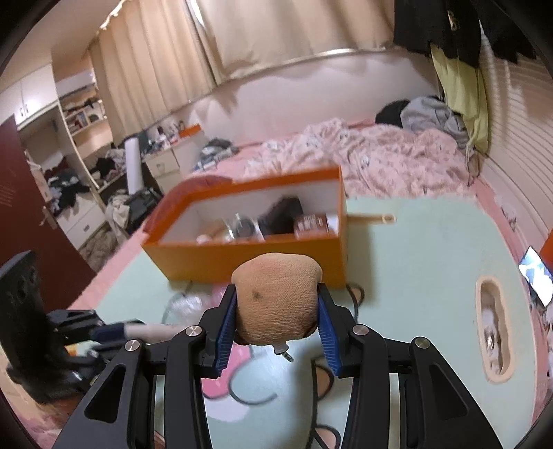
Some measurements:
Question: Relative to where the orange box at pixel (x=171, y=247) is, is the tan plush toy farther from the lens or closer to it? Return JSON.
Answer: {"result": "closer"}

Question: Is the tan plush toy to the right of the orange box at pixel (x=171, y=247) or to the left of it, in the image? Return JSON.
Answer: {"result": "right"}

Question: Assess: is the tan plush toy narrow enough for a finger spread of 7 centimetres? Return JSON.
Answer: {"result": true}

